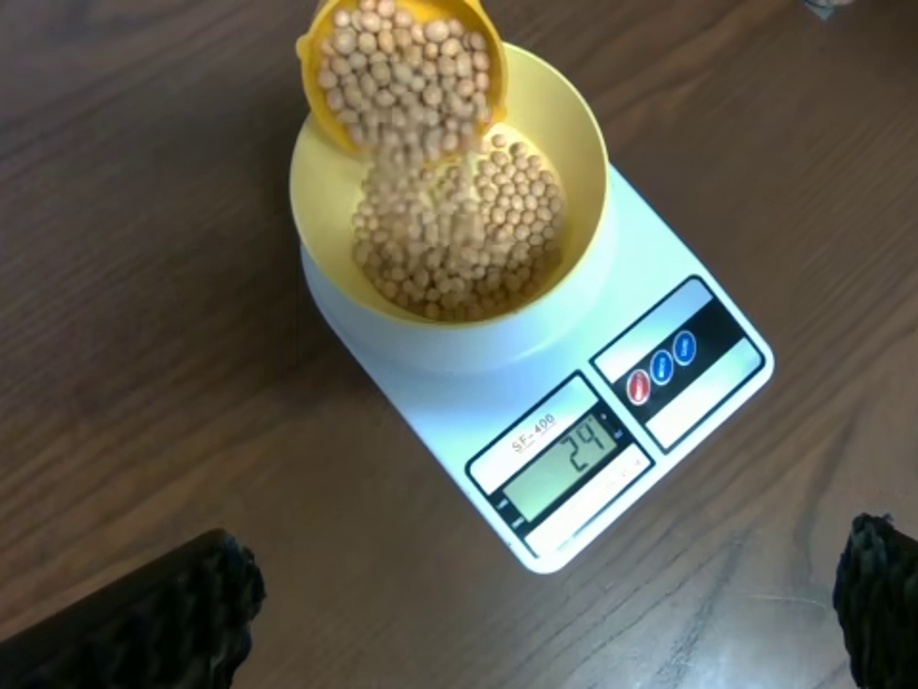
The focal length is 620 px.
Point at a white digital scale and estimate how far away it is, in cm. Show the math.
Location: (555, 422)
Endpoints: (411, 426), (661, 221)
Size in pixels = √((661 - 411)² + (426 - 221)²) = 323 px
Real size ≈ 15.2 cm
Depth = focal length × real size / size in pixels = 620 × 15.2 / 323 = 29.2 cm
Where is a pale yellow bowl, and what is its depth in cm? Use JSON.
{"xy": [551, 117], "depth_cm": 25.7}
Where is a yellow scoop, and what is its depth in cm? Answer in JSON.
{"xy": [312, 56], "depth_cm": 19.6}
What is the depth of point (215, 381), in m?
0.293
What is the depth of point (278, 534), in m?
0.280
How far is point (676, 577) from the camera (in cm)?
28.6
